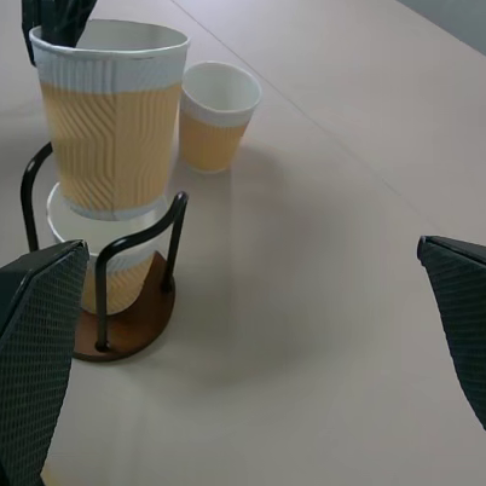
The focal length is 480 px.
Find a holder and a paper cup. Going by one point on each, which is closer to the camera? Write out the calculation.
Holder: pixel (104, 337), depth: about 30.7 cm
Paper cup: pixel (113, 87), depth: about 20.1 cm
Depths: 20.1 < 30.7
Closer: paper cup
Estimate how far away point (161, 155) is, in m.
0.242
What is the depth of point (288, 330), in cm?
36.0
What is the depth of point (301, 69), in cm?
59.1
